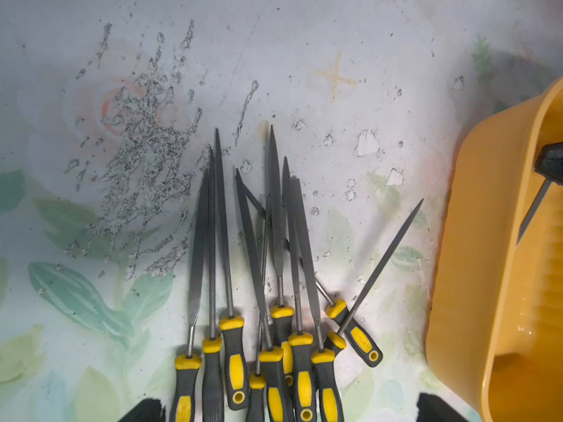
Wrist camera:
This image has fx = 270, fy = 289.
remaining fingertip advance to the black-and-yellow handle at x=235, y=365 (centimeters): 6.4
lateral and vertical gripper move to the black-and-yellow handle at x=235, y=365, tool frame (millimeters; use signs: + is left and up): +37, -62
